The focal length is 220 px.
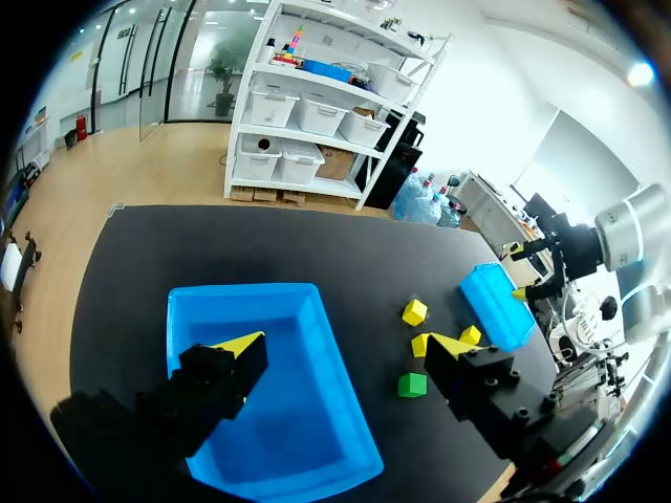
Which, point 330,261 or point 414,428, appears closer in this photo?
point 414,428

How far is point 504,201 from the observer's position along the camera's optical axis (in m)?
2.143

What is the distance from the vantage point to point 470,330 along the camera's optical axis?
370mm

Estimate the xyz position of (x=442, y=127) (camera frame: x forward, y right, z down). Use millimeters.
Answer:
(2001, 1094, -1448)

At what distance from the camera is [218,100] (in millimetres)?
1860

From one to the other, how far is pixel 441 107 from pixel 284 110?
1.732 metres

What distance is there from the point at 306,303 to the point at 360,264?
0.171 meters

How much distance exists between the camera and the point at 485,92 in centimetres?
167.1

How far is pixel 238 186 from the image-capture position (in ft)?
4.670

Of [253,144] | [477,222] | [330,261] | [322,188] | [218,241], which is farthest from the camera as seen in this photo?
[477,222]

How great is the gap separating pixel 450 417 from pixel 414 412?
0.078 m

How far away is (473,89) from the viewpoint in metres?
1.648

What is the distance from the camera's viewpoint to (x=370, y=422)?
8.88 inches

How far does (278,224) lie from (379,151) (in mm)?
1392

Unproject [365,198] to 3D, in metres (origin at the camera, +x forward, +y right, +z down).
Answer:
(1.834, 0.168, -0.490)

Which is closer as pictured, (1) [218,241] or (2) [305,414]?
(2) [305,414]

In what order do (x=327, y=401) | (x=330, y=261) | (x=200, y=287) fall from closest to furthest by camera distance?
(x=200, y=287), (x=327, y=401), (x=330, y=261)

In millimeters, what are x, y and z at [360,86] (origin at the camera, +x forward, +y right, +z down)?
(1141, 96, -1121)

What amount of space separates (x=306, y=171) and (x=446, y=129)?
1.751 metres

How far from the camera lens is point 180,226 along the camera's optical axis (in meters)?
0.300

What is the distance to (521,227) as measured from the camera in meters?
1.799

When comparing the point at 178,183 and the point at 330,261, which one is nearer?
the point at 330,261

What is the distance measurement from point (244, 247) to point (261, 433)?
27.3cm
